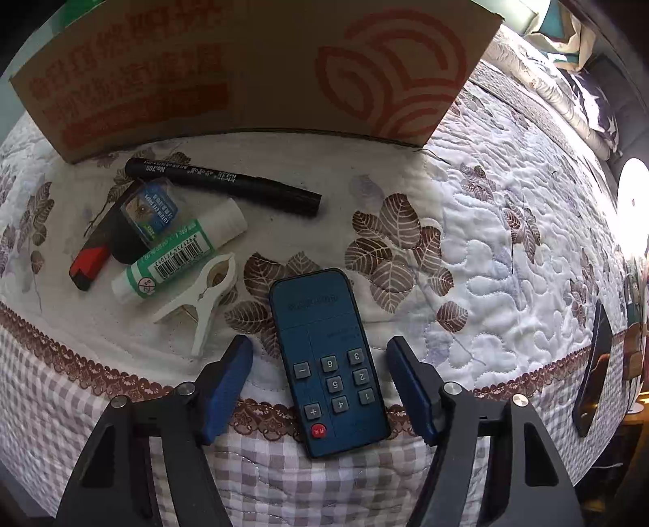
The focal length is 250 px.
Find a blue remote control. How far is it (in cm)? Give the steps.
Pixel: (323, 343)
Opposite edges: (286, 372), (369, 351)
Apparent size = √((369 - 286)² + (372 - 351)²) = 86 px
Real size ≈ 3.8 cm
Distance from the camera = focal length · real size / apparent size = 250 · 3.8 / 86 = 11.0 cm
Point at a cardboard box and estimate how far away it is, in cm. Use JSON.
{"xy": [325, 68], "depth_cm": 10.2}
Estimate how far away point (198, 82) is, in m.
0.100
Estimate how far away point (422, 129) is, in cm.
14.5
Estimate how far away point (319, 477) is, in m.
0.088
